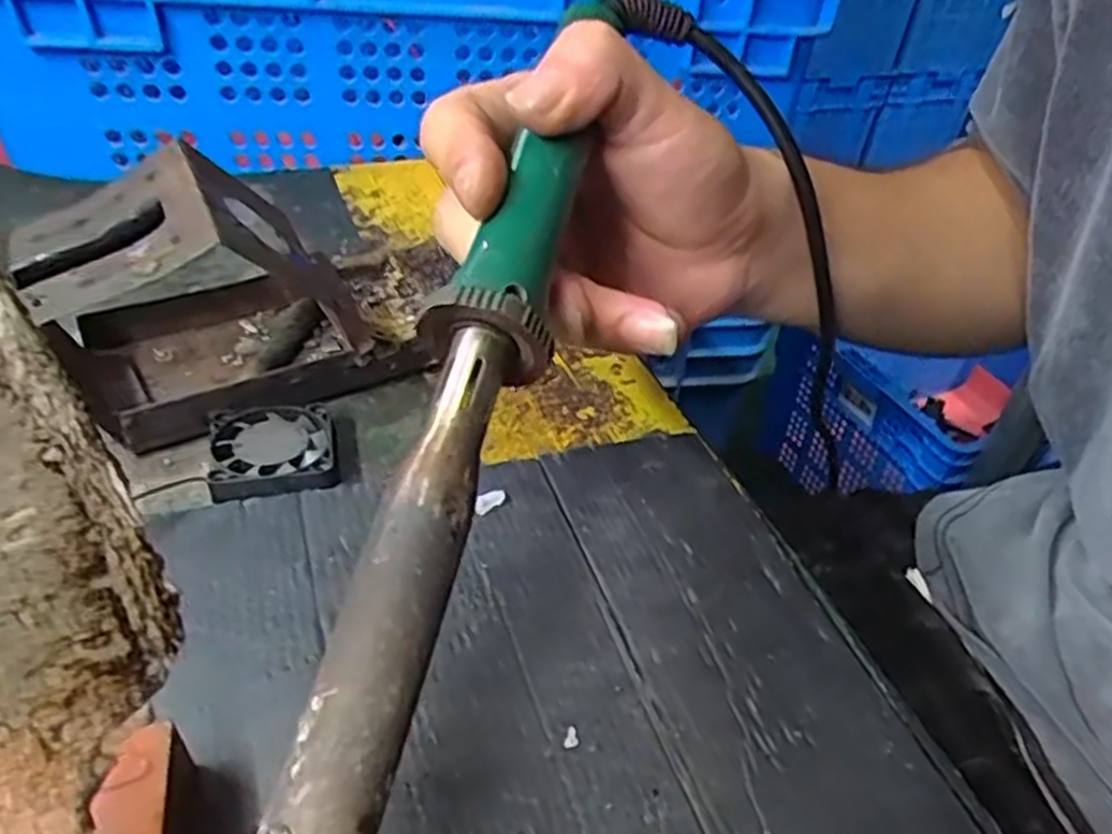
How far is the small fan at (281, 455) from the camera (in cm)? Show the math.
Edge pixels: (206, 480), (339, 460)
Actual size ≈ 4.7 cm
Size in the image = √((339 - 206)² + (480 - 460)²) = 134 px
Focal length ≈ 810 px
Distance from the camera = focal length · actual size / size in the image = 810 · 4.7 / 134 = 28.4 cm
